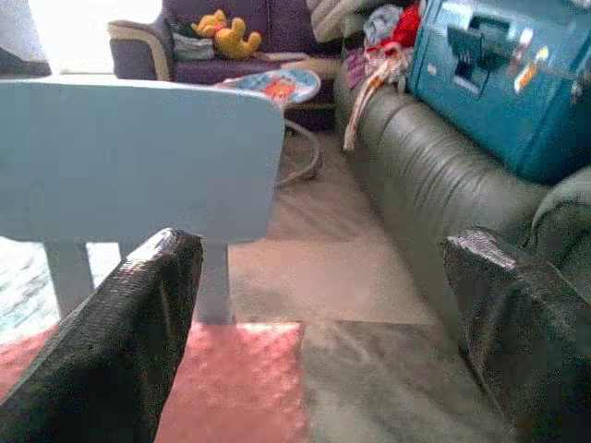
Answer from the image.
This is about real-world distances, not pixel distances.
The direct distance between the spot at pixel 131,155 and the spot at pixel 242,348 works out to 26.6 cm.
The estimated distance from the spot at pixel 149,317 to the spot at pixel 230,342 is 43.0 cm.
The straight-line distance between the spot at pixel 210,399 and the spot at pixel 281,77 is 138.0 cm.
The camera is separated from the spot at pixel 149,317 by 6.7 cm.
